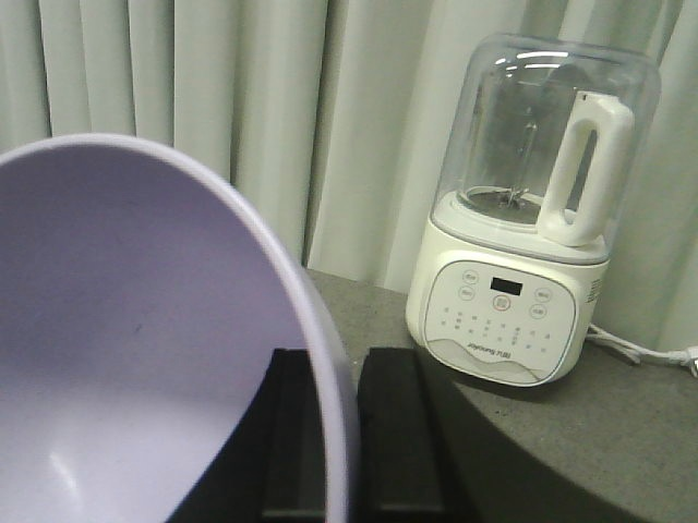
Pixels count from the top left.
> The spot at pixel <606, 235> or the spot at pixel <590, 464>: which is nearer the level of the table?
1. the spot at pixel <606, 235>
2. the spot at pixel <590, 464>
2. the spot at pixel <590, 464>
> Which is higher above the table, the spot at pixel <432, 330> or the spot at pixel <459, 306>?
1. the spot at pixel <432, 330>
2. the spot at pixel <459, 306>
2. the spot at pixel <459, 306>
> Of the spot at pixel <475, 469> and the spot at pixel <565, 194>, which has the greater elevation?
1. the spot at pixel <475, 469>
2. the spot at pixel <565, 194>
1. the spot at pixel <475, 469>
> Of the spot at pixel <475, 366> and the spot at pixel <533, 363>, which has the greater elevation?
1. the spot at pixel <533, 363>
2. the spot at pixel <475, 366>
1. the spot at pixel <533, 363>
